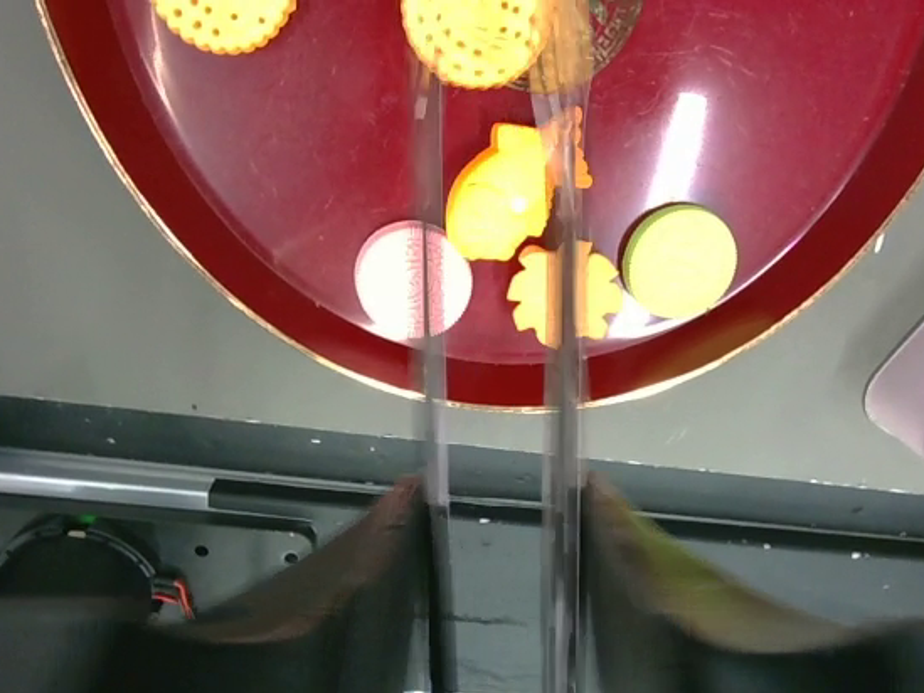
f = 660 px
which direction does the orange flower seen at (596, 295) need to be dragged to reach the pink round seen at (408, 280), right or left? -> Left.
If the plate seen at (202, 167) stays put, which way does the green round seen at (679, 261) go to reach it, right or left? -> Left.
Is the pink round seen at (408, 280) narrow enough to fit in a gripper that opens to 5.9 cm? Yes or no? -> Yes.
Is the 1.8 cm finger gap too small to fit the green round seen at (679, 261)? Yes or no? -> Yes.
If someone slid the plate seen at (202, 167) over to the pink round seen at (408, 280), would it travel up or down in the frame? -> Down.
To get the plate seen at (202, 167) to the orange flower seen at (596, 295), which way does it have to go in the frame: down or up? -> Down.
